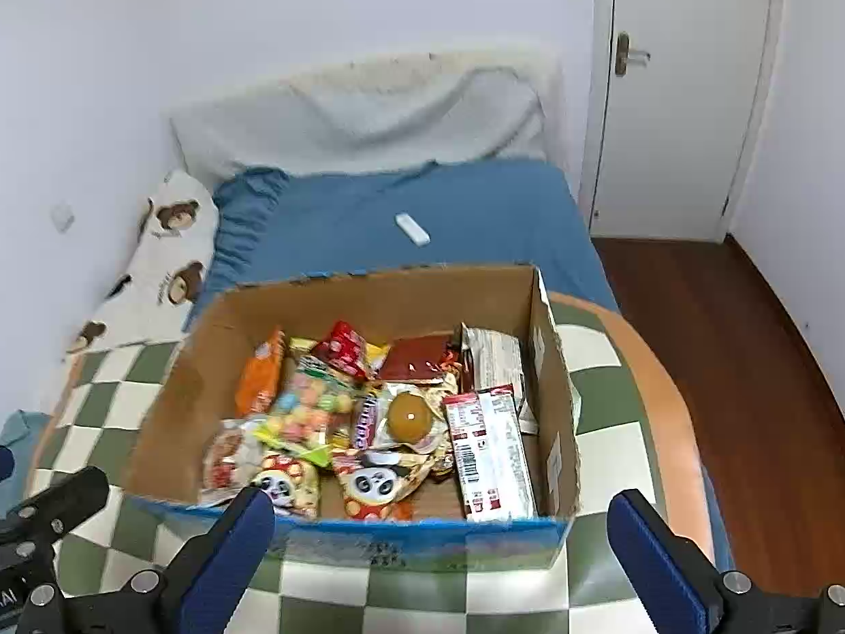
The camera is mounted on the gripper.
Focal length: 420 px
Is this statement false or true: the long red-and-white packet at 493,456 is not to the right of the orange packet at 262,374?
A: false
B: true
A: false
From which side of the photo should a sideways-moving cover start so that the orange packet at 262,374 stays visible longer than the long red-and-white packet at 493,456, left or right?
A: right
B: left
A: right
